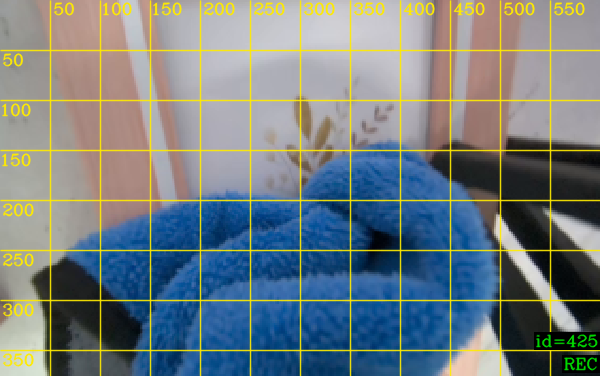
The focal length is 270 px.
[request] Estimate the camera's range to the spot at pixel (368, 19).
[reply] about 4.1 in
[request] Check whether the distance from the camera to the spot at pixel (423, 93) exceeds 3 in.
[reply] yes
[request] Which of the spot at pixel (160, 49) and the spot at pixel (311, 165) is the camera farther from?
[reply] the spot at pixel (311, 165)
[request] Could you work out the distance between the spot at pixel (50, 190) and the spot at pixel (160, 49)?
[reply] about 2.3 in
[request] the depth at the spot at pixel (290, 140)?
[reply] about 4.0 in
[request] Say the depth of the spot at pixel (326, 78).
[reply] about 4.0 in
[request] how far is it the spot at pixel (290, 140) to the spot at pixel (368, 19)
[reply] about 1.9 in
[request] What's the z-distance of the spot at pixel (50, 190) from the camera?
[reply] about 3.2 in
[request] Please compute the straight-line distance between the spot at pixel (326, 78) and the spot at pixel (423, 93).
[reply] about 1.7 in
